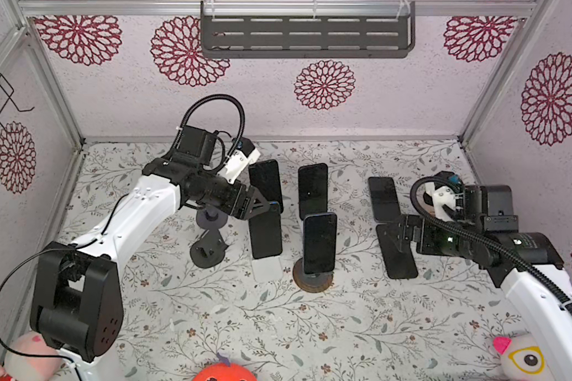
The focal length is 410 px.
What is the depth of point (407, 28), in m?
0.95
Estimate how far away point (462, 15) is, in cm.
99.4
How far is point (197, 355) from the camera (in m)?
0.84
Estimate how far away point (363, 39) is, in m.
0.95
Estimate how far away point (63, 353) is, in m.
0.53
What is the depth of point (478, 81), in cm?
114.4
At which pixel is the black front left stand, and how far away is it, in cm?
(210, 248), 94.6 cm
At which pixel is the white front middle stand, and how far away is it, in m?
(268, 270), 0.958 m
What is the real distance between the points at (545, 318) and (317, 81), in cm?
81.2
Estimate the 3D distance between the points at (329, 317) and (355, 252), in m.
0.18
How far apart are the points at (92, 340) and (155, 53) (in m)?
0.78
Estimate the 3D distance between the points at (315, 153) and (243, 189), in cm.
49.6
